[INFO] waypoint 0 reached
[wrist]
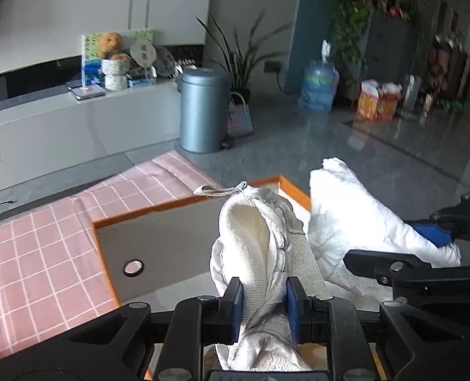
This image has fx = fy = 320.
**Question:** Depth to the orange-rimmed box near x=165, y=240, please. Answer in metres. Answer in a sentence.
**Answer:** From the look of it, the orange-rimmed box near x=165, y=240 is 0.30 meters from the camera.

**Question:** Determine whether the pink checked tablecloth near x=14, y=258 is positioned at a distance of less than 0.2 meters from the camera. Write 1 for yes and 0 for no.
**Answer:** 0

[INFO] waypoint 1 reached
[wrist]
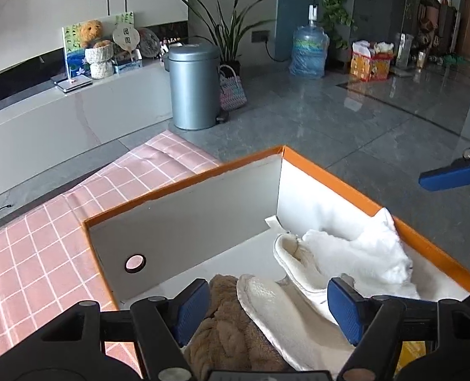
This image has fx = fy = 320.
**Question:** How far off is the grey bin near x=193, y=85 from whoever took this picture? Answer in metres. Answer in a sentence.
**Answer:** The camera is separated from the grey bin near x=193, y=85 by 1.39 meters.

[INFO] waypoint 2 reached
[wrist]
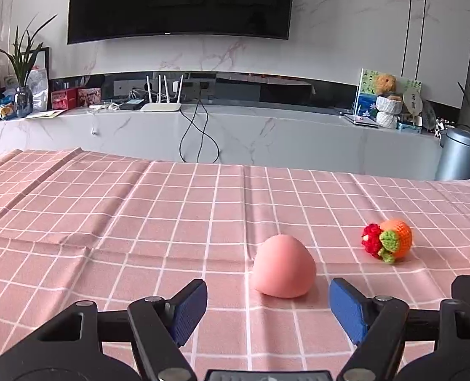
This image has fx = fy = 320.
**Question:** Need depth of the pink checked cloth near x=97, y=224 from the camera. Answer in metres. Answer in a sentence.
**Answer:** Along the camera's viewing axis, the pink checked cloth near x=97, y=224 is 0.35 meters out.

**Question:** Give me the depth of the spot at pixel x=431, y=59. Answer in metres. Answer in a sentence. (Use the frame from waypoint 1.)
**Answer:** The distance between the lens and the spot at pixel x=431, y=59 is 3.49 meters.

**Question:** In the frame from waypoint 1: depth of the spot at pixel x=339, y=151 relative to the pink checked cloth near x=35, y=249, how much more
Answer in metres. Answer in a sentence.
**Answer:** The spot at pixel x=339, y=151 sits deeper in the scene than the pink checked cloth near x=35, y=249, by 1.00 meters.

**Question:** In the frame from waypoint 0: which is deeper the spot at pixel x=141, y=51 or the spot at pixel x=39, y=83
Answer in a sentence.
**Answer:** Of the two, the spot at pixel x=141, y=51 and the spot at pixel x=39, y=83, the farther is the spot at pixel x=141, y=51.

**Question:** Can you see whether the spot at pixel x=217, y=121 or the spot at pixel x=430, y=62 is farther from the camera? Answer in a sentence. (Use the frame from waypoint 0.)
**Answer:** As for the spot at pixel x=217, y=121 and the spot at pixel x=430, y=62, the farther away is the spot at pixel x=430, y=62.

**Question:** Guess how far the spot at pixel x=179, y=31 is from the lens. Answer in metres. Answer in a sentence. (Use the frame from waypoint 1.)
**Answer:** The camera sees the spot at pixel x=179, y=31 at a depth of 1.67 meters.

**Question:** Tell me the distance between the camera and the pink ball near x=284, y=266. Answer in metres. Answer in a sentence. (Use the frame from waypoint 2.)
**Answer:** The distance from the camera to the pink ball near x=284, y=266 is 0.24 meters.

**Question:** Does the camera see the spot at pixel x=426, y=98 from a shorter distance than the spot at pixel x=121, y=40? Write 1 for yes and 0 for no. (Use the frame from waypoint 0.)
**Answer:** 0

